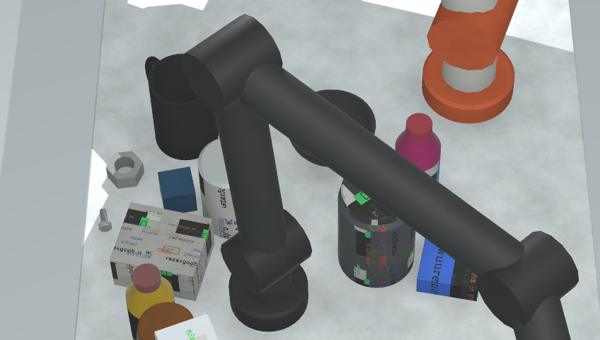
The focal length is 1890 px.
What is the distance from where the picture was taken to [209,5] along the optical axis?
2.425m

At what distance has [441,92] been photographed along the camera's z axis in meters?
2.291

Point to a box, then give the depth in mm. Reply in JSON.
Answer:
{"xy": [164, 247], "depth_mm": 2144}

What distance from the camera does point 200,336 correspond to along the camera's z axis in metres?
1.908

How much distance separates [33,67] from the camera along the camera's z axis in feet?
10.868

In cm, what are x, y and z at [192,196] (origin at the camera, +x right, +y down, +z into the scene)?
(-12.6, 3.1, 221.2)

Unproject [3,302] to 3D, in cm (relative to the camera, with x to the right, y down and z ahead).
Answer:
(-47.4, 21.2, 303.0)

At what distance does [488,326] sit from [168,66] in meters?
0.488

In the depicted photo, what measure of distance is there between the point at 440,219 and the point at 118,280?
0.480 m

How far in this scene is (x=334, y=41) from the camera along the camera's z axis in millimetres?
2386

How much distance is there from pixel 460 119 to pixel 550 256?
47.2cm

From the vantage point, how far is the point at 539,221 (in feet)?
7.284

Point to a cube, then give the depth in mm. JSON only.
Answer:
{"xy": [177, 190], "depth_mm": 2208}

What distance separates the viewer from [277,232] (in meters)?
2.028

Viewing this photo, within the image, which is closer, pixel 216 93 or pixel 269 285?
pixel 216 93

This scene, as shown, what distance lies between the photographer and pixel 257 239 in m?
2.026

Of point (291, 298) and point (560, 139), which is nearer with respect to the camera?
point (291, 298)

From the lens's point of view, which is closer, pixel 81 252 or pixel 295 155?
pixel 295 155

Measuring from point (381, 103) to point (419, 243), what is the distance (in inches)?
8.27
